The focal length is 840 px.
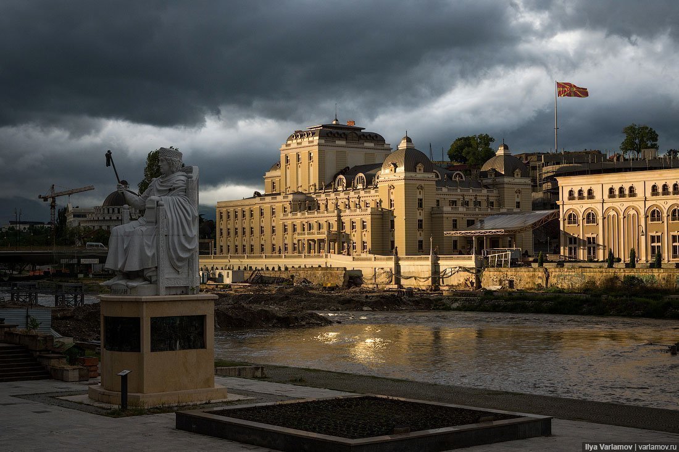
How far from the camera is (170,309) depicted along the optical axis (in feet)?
62.4

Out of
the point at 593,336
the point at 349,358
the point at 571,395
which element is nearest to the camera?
the point at 571,395

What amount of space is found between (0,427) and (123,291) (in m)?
4.32

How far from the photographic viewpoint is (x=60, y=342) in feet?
94.5

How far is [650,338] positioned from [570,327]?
8.79 metres

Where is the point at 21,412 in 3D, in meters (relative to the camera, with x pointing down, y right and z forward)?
(3.91, -6.69, 17.62)

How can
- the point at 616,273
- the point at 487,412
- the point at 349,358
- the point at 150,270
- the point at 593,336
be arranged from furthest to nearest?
1. the point at 616,273
2. the point at 593,336
3. the point at 349,358
4. the point at 150,270
5. the point at 487,412

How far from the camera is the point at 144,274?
1923 cm

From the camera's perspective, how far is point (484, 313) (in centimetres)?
6712

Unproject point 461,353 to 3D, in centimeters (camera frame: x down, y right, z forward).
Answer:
(610, 583, 4012)

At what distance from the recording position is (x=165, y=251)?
19.4 meters

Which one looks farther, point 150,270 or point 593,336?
point 593,336

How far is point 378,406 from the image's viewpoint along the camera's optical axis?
1738 centimetres

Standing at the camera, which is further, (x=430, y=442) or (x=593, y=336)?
(x=593, y=336)

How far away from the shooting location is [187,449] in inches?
551

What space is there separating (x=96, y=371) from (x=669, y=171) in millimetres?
67257

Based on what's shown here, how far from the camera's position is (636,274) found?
67625mm

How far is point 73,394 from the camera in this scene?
2052 centimetres

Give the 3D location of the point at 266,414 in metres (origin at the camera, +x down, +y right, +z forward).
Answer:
(3.67, -1.43, 16.38)

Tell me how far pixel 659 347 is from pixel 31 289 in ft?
151

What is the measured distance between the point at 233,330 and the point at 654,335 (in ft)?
85.8

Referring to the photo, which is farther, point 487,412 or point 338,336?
point 338,336

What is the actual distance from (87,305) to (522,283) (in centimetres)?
3939
